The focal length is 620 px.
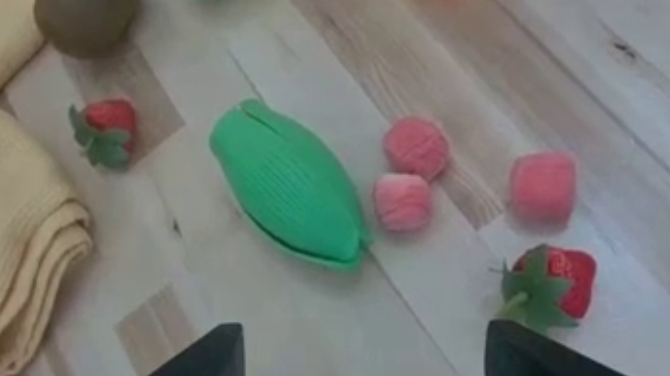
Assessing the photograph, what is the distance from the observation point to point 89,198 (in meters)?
0.35

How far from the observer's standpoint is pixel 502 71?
30.5cm

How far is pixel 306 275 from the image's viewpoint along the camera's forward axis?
29.8 cm

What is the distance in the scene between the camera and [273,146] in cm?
27.9

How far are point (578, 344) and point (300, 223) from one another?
12.5 cm

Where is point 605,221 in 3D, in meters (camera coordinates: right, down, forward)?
(0.114, 0.015, 0.268)

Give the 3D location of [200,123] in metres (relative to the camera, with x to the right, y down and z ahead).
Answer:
(-0.074, -0.035, 0.346)

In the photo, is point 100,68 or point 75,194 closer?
point 75,194

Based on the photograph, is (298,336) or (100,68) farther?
(100,68)

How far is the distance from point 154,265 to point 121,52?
0.14 m

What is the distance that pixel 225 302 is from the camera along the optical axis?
12.02 inches

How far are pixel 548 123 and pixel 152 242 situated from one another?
20.6cm

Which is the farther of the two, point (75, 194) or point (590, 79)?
point (75, 194)

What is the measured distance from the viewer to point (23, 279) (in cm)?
31.9

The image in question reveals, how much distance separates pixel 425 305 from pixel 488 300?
0.090ft

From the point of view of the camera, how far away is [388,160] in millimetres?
287

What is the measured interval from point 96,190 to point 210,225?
0.08 meters

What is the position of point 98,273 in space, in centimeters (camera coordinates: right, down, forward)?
(-12.9, 4.7, 33.3)

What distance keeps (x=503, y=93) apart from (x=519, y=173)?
54mm

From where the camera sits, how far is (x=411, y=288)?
28.2 cm

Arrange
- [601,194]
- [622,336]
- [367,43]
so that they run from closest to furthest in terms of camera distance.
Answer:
[622,336] → [601,194] → [367,43]

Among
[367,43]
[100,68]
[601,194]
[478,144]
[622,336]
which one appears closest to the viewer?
[622,336]

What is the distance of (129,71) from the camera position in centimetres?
37.3
